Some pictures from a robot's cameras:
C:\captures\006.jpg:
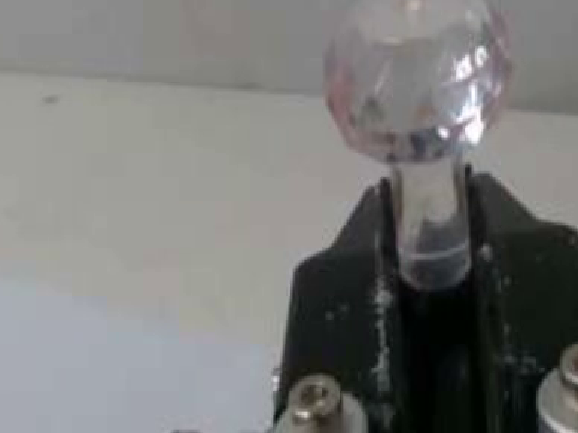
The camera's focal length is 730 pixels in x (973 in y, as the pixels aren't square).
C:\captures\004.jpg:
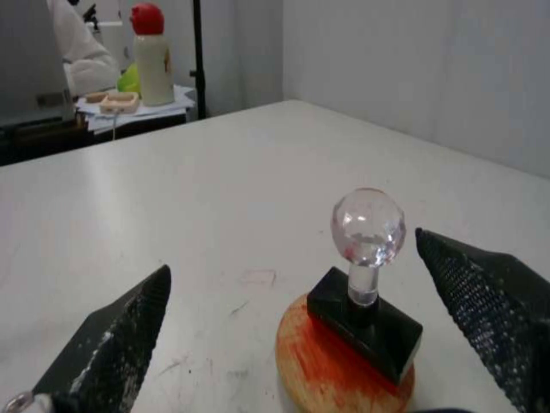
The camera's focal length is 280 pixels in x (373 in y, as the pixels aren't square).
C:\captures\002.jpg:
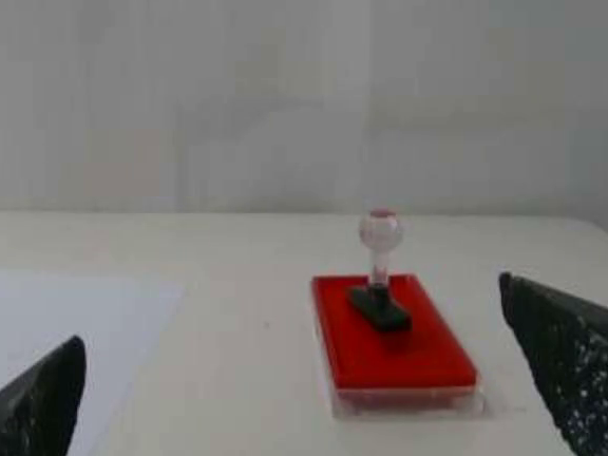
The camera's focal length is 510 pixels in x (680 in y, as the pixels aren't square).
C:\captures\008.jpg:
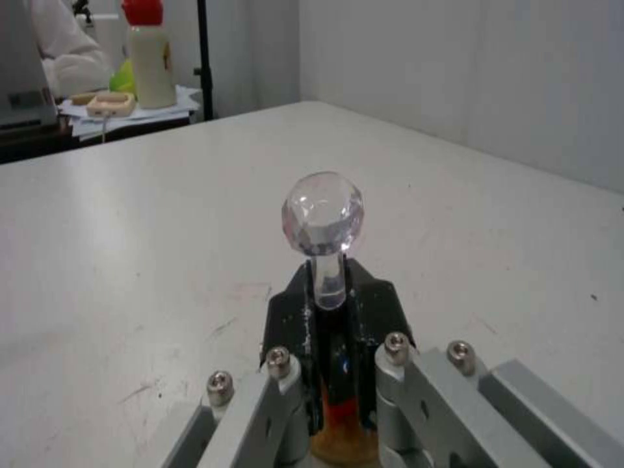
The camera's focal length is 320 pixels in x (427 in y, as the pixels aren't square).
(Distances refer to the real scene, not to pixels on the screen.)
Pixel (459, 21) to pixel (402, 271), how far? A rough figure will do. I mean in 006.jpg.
0.03 m

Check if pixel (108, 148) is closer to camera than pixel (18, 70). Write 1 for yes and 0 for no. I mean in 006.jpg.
1

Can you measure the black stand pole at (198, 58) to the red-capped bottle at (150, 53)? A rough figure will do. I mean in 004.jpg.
0.12 m

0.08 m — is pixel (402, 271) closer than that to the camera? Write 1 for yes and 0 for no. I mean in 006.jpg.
0

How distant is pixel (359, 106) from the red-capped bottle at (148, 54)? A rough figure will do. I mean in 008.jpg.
0.50 m

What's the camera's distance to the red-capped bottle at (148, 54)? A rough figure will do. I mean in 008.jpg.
0.70 m

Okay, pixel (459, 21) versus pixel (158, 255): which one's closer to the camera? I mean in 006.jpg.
pixel (459, 21)

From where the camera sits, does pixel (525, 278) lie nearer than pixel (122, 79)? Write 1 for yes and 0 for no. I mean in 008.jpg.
1

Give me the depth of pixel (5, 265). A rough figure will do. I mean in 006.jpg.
0.37 m

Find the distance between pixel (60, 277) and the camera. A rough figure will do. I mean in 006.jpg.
0.36 m

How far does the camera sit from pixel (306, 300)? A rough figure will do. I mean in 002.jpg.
0.46 m

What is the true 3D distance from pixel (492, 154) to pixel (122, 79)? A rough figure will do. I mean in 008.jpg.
0.86 m

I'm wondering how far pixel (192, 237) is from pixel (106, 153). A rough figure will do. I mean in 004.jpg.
0.24 m

